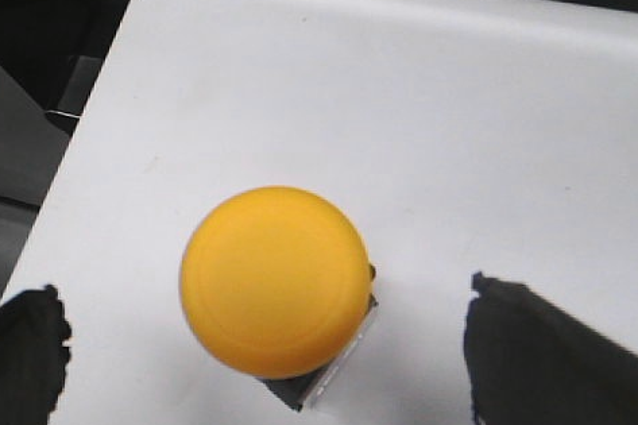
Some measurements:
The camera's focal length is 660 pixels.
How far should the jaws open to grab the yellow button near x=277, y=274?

Close to 3.7cm.

